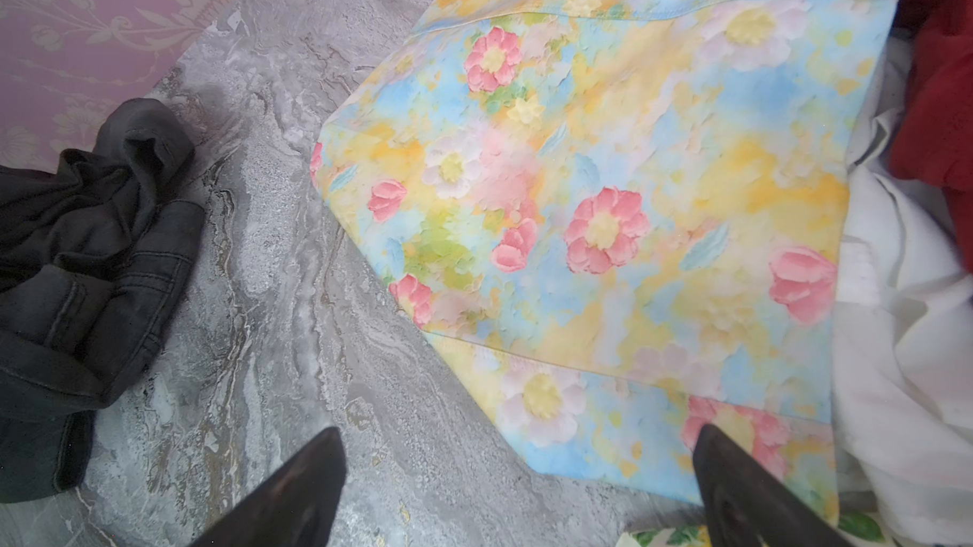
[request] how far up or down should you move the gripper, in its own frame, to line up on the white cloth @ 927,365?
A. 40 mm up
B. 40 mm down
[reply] B.
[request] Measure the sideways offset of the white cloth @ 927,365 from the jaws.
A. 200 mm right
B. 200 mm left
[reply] A.
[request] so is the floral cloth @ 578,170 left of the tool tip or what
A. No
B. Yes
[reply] A.
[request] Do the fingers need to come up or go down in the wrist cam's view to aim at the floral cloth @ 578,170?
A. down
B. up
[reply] B.
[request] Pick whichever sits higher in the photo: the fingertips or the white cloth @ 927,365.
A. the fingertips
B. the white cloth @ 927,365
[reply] B.
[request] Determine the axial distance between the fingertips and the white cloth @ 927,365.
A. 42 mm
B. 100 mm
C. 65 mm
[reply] C.
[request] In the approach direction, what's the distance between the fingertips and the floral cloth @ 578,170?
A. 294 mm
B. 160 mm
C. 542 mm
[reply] B.
